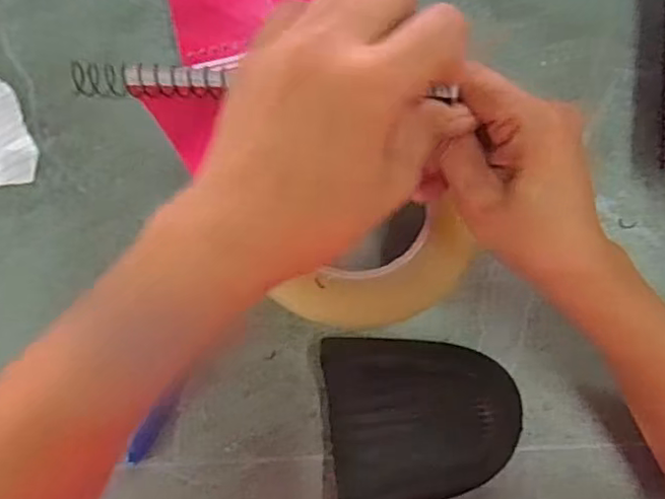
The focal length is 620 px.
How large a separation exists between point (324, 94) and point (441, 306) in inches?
7.69

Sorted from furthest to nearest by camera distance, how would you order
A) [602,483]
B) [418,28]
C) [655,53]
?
[655,53]
[602,483]
[418,28]

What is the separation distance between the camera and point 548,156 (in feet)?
0.803

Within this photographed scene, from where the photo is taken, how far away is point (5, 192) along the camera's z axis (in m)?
0.403

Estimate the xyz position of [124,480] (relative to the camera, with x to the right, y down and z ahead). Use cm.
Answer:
(-11.6, 13.4, 37.1)

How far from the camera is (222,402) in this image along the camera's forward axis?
1.225 ft

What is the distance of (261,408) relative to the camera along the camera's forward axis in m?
0.371

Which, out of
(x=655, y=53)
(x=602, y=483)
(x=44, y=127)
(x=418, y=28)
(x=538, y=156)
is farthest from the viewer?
(x=44, y=127)

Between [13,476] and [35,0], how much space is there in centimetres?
30.9

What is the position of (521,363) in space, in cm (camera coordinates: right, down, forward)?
(11.2, 6.8, 35.1)

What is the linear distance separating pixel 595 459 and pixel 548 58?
245 millimetres

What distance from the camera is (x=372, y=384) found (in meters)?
0.342

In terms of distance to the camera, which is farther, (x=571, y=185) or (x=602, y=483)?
(x=602, y=483)

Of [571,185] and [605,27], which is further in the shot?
[605,27]

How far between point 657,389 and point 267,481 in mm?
222

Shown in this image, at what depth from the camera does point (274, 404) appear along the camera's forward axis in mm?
370

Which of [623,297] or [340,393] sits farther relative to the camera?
[340,393]

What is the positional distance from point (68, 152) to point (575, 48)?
0.311 metres

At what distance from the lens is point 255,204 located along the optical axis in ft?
0.680

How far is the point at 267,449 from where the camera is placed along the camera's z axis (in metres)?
0.367

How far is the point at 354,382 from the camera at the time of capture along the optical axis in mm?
342

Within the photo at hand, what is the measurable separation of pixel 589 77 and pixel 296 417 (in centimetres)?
27.1

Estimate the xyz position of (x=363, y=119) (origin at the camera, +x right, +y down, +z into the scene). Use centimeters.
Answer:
(1.1, -4.0, 20.2)
